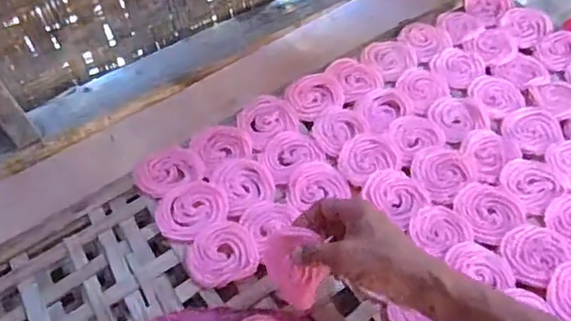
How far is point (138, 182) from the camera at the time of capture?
25.54 inches

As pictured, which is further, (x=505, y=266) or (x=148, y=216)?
(x=148, y=216)

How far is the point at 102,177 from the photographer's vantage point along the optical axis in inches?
29.02

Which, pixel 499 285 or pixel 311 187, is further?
pixel 311 187

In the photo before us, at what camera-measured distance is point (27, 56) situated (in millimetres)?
851

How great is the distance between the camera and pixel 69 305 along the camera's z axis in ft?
1.958

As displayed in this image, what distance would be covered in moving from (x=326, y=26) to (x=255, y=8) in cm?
19.5

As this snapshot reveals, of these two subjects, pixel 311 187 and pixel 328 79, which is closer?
pixel 311 187

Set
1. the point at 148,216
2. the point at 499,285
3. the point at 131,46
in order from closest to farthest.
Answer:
the point at 499,285 → the point at 148,216 → the point at 131,46

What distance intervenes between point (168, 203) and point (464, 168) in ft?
1.138

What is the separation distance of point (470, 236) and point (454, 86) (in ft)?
0.770

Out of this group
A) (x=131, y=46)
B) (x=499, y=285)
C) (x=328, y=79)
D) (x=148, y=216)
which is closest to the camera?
(x=499, y=285)

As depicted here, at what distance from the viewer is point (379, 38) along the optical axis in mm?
800

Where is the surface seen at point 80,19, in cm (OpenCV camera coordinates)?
(-32.2, -22.2, 86.9)

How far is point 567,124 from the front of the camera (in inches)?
26.93

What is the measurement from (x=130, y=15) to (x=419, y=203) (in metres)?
0.577

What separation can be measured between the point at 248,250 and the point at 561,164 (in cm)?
37.9

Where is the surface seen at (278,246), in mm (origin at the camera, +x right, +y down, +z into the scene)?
(-6, 80, 517)

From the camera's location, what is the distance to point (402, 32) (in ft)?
2.620

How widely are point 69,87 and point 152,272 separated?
45.5cm

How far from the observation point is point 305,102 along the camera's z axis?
28.27 inches

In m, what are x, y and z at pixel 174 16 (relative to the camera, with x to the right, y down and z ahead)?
(-0.193, -0.251, 0.961)

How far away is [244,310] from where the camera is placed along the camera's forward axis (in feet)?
1.785
